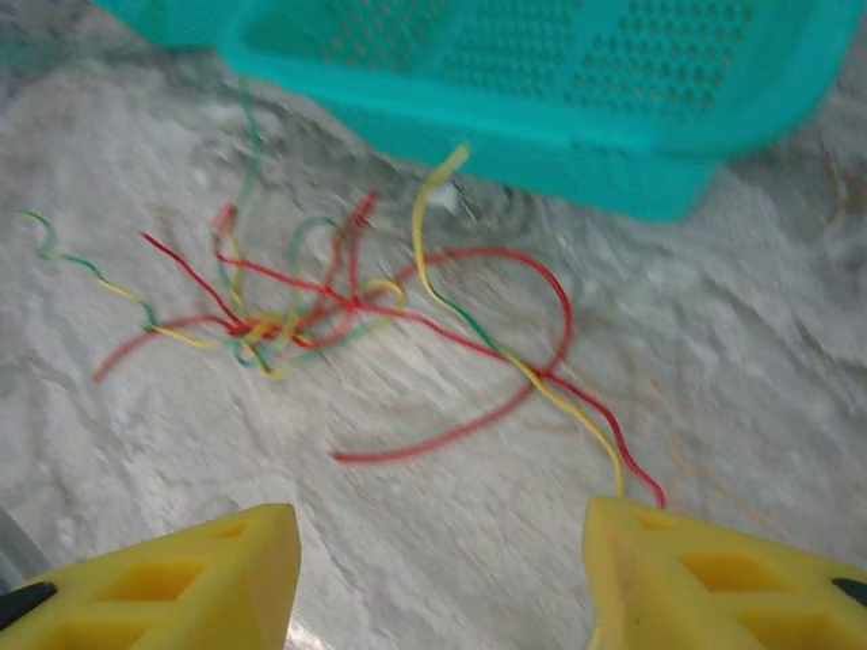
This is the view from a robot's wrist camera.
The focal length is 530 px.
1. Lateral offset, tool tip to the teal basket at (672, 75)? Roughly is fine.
5in right to line up with the teal basket at (672, 75).
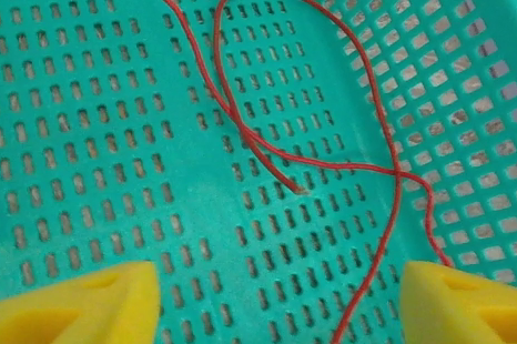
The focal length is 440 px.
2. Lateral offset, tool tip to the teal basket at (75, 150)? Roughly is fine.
4in left to line up with the teal basket at (75, 150).
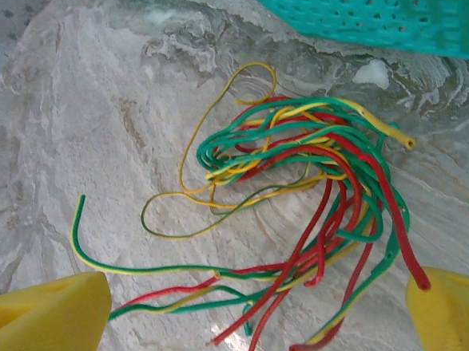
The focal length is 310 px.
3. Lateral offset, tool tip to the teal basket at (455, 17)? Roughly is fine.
3in right to line up with the teal basket at (455, 17).
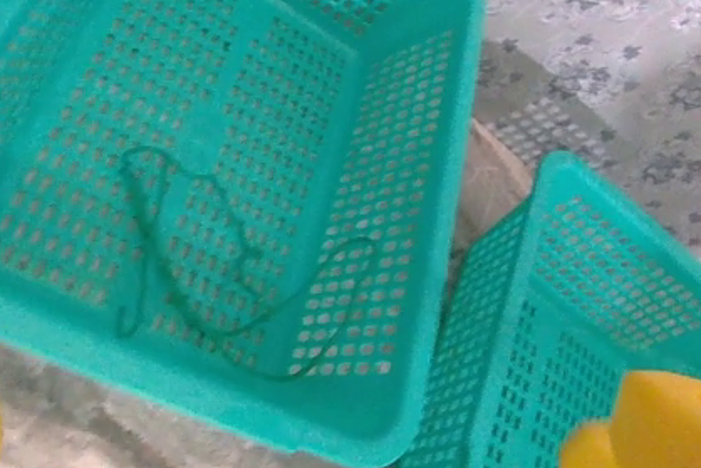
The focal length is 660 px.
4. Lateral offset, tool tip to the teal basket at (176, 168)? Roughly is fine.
3in left to line up with the teal basket at (176, 168).
